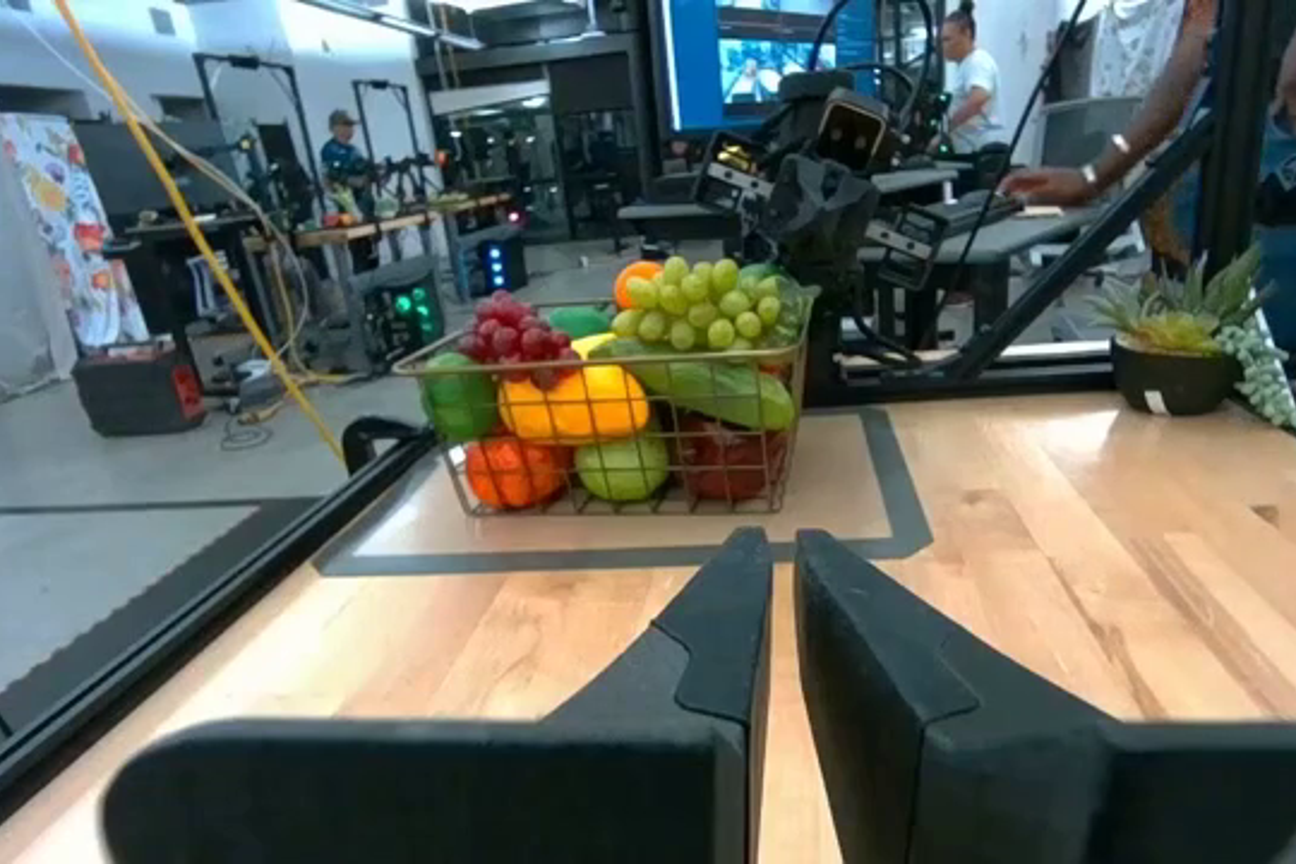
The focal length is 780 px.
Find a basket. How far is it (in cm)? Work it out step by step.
Location: (658, 433)
Endpoints: (433, 423), (798, 420)
Size in the image = sqrt((798 - 433)**2 + (423 - 420)**2) = 365 px
True size ~ 25.6 cm
Depth = focal length * true size / size in the image = 780 * 25.6 / 365 = 54.7 cm
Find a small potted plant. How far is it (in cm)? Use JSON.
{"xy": [1170, 315], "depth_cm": 64.1}
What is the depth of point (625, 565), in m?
0.495
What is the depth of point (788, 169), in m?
0.541
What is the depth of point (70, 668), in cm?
194.1
